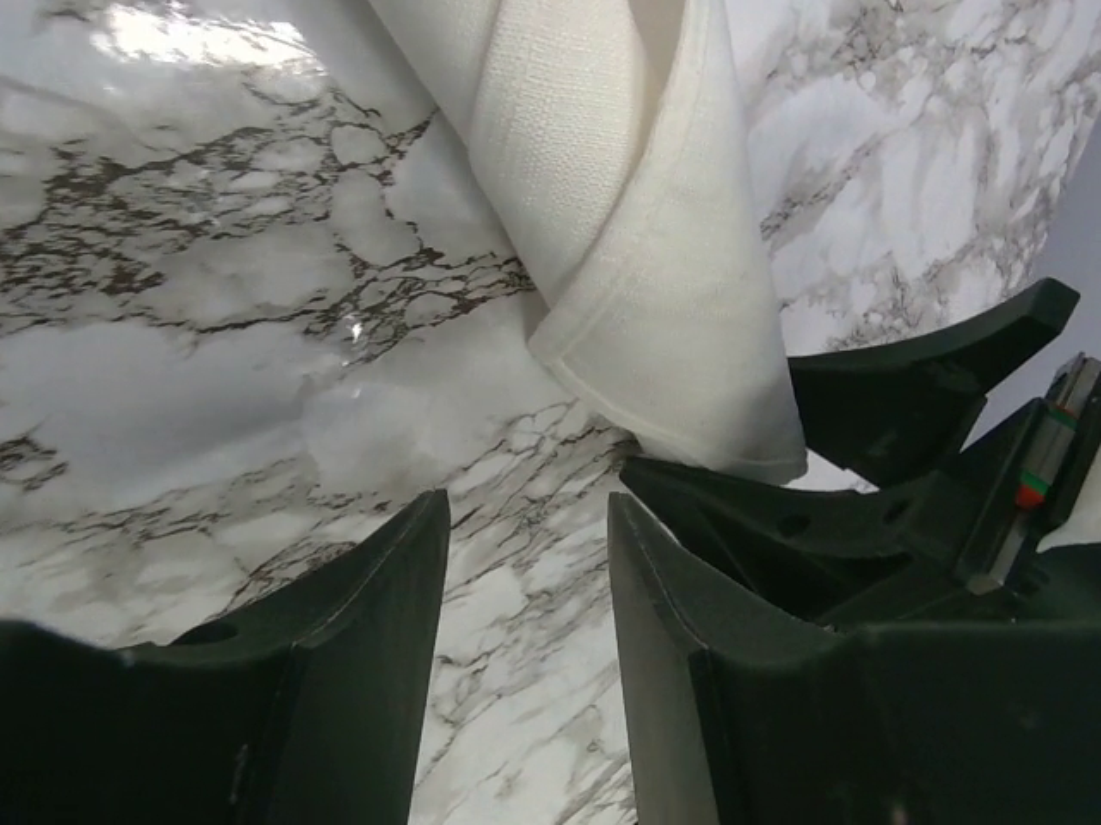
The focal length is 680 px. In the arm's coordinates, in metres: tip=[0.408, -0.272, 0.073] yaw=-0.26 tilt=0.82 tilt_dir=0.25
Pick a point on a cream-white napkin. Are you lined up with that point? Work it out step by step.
Cream-white napkin: pixel (594, 110)
Where the gripper would land if lowered vertically: (400, 421)
Gap right in the image ≈ 0.029 m
Gap up in the image ≈ 0.078 m
Image right, in the arm's axes = (cos(yaw), sin(yaw)) = (cos(-0.26), sin(-0.26)) = (0.966, -0.257)
Image up, in the arm's axes = (-sin(yaw), cos(yaw)) = (0.257, 0.966)
Move = gap right * image right + gap up * image up = 0.029 * (0.966, -0.257) + 0.078 * (0.257, 0.966) = (0.048, 0.068) m
Target = tip + move = (0.408, -0.272) + (0.048, 0.068) = (0.456, -0.204) m
Length of the move = sqrt(0.048^2 + 0.068^2) = 0.083 m
Lined up (within 0.02 m)? 0.083 >= 0.02, so no
